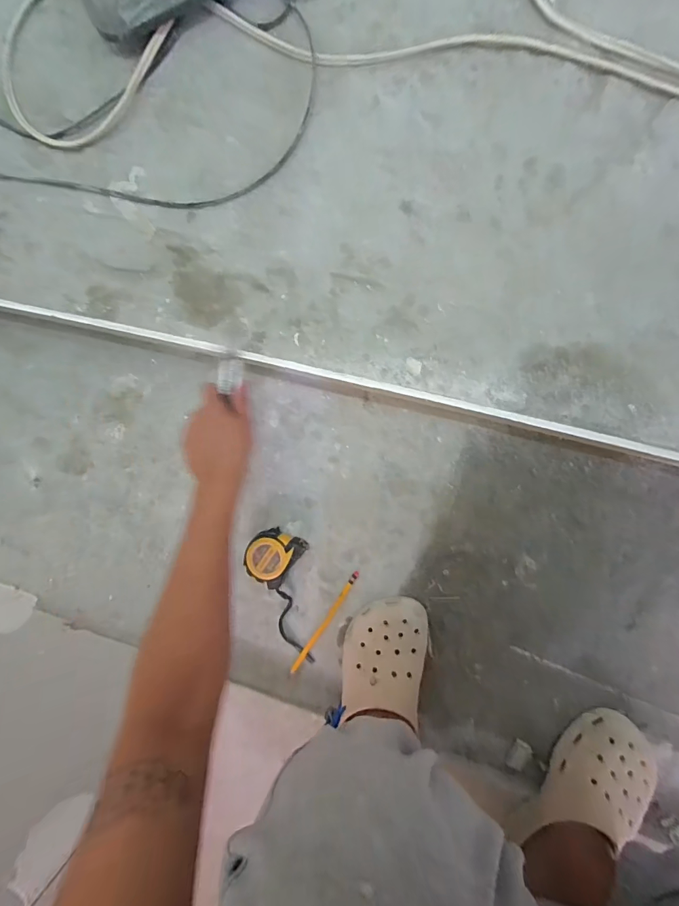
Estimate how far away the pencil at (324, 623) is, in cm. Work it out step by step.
Opposite edges: (358, 573), (291, 674)
True size across the view ≈ 17.4 cm
Apparent size = √((358 − 291)² + (674 − 573)²) = 121 px
Focal length ≈ 410 px
Depth = focal length × true size / apparent size = 410 × 17.4 / 121 = 59.0 cm
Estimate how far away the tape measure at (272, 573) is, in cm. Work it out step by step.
Opposite edges: (298, 537), (292, 647)
True size across the view ≈ 15.8 cm
Apparent size = √((298 − 292)² + (647 − 537)²) = 110 px
Depth = focal length × true size / apparent size = 410 × 15.8 / 110 = 58.9 cm
